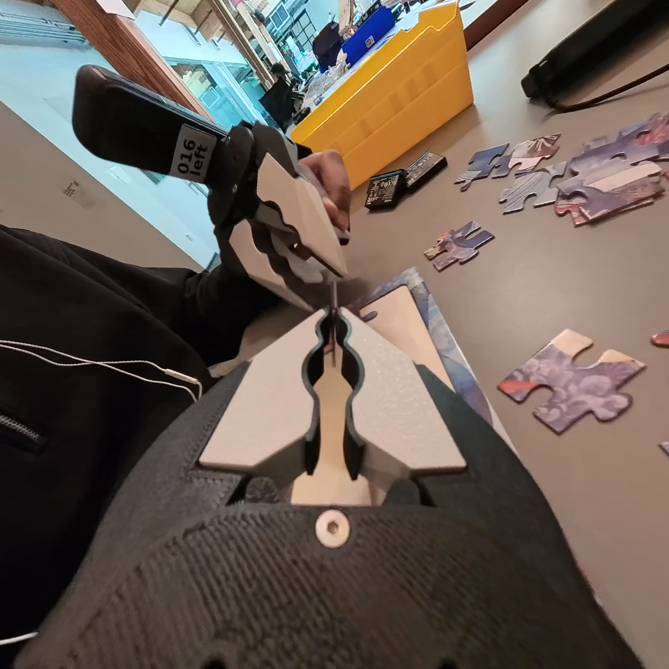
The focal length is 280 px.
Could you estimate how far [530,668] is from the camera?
37 mm

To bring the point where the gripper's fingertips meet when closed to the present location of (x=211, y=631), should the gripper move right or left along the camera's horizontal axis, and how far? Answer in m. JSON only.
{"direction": "left", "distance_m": 0.017}

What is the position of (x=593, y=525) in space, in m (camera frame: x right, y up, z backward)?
(0.096, -0.070, -0.104)

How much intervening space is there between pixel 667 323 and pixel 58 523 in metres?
0.391

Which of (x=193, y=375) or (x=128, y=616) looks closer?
(x=128, y=616)

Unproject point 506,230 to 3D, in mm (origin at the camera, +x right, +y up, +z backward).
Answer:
(131, 79, -214)

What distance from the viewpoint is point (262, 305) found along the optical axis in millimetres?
387

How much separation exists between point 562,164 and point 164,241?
14.604ft

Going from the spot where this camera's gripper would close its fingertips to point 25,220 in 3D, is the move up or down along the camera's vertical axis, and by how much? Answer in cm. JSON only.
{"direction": "up", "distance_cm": 125.5}

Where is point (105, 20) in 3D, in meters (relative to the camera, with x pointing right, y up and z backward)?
(-0.996, 1.369, -1.222)

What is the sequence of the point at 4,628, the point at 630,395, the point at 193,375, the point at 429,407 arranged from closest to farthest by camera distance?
the point at 429,407
the point at 630,395
the point at 4,628
the point at 193,375

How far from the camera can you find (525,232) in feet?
0.659

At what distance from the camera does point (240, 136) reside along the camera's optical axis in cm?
19.7

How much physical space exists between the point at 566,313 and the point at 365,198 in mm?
325

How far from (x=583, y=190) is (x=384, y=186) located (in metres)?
0.209

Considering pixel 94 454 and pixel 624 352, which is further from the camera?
pixel 94 454

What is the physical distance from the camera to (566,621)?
0.040m

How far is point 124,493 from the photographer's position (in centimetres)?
5.9

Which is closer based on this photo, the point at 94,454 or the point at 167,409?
the point at 94,454

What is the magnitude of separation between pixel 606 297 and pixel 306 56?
642.6 centimetres

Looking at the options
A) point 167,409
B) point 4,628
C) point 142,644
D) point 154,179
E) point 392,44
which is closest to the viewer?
point 142,644

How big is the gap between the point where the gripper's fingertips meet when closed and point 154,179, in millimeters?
5054

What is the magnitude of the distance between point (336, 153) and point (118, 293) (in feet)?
1.028

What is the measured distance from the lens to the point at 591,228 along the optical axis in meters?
0.174

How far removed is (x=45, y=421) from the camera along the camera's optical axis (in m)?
0.234

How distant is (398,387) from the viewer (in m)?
0.085

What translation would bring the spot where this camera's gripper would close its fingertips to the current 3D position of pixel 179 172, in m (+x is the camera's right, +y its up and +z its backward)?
(-0.115, 0.106, -0.056)
